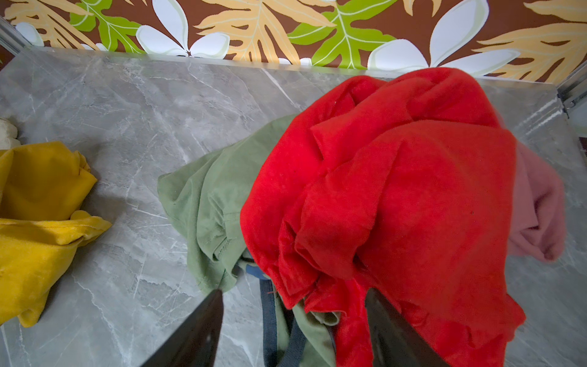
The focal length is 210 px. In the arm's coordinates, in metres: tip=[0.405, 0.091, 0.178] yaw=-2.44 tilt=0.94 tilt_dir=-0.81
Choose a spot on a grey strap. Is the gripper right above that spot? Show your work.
Grey strap: pixel (270, 317)
Spot straight below the gripper: (299, 297)
Gap right in the picture ≈ -0.035 m
Gap up in the picture ≈ -0.018 m
Picture right, in the arm's axes = (cos(yaw), sin(yaw)) = (cos(-2.44), sin(-2.44)) = (-0.764, -0.645)
Picture up, in the arm's axes = (-sin(yaw), cos(yaw)) = (0.645, -0.764)
Move = gap right * picture right + gap up * picture up = -0.035 * (-0.764, -0.645) + (-0.018) * (0.645, -0.764) = (0.015, 0.036) m
New position = tip + move = (0.405, 0.091) + (0.015, 0.036) = (0.420, 0.127) m
Distance to move = sqrt(0.015^2 + 0.036^2) = 0.039 m
Lined up (within 0.02 m)? 0.039 >= 0.02, so no
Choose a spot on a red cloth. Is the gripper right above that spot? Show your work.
Red cloth: pixel (396, 190)
Spot straight below the gripper: (299, 297)
Gap right in the picture ≈ 0.060 m
Gap up in the picture ≈ 0.051 m
Picture right, in the arm's axes = (cos(yaw), sin(yaw)) = (cos(-2.44), sin(-2.44)) = (-0.764, -0.645)
Picture up, in the arm's axes = (-sin(yaw), cos(yaw)) = (0.645, -0.764)
Move = gap right * picture right + gap up * picture up = 0.060 * (-0.764, -0.645) + 0.051 * (0.645, -0.764) = (-0.013, -0.078) m
New position = tip + move = (0.405, 0.091) + (-0.013, -0.078) = (0.392, 0.013) m
Distance to move = sqrt((-0.013)^2 + (-0.078)^2) = 0.079 m
Lined up (within 0.02 m)? 0.079 >= 0.02, so no
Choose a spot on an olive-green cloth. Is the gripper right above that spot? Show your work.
Olive-green cloth: pixel (209, 203)
Spot straight below the gripper: (299, 297)
Gap right in the picture ≈ -0.092 m
Gap up in the picture ≈ 0.082 m
Picture right, in the arm's axes = (cos(yaw), sin(yaw)) = (cos(-2.44), sin(-2.44)) = (-0.764, -0.645)
Picture up, in the arm's axes = (-sin(yaw), cos(yaw)) = (0.645, -0.764)
Move = gap right * picture right + gap up * picture up = -0.092 * (-0.764, -0.645) + 0.082 * (0.645, -0.764) = (0.123, -0.003) m
New position = tip + move = (0.405, 0.091) + (0.123, -0.003) = (0.528, 0.088) m
Distance to move = sqrt(0.123^2 + (-0.003)^2) = 0.123 m
Lined up (within 0.02 m)? 0.123 >= 0.02, so no
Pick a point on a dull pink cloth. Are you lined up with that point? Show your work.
Dull pink cloth: pixel (537, 203)
Spot straight below the gripper: (299, 297)
Gap right in the picture ≈ 0.251 m
Gap up in the picture ≈ 0.079 m
Picture right, in the arm's axes = (cos(yaw), sin(yaw)) = (cos(-2.44), sin(-2.44)) = (-0.764, -0.645)
Picture up, in the arm's axes = (-sin(yaw), cos(yaw)) = (0.645, -0.764)
Move = gap right * picture right + gap up * picture up = 0.251 * (-0.764, -0.645) + 0.079 * (0.645, -0.764) = (-0.141, -0.222) m
New position = tip + move = (0.405, 0.091) + (-0.141, -0.222) = (0.264, -0.131) m
Distance to move = sqrt((-0.141)^2 + (-0.222)^2) = 0.263 m
Lined up (within 0.02 m)? 0.263 >= 0.02, so no
